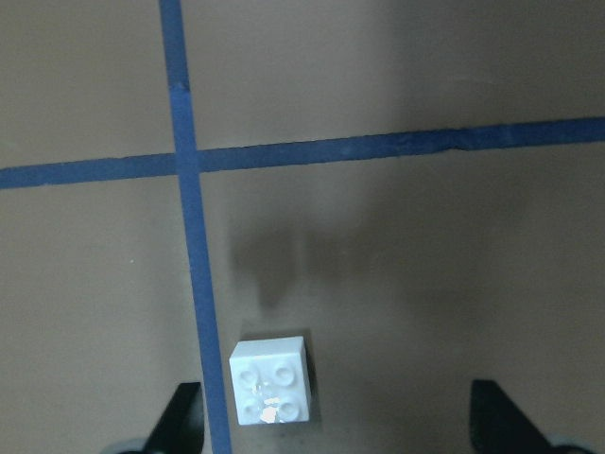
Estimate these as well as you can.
The white block at pixel column 269, row 375 — how wide is it in reality? Roughly is fine.
3 cm
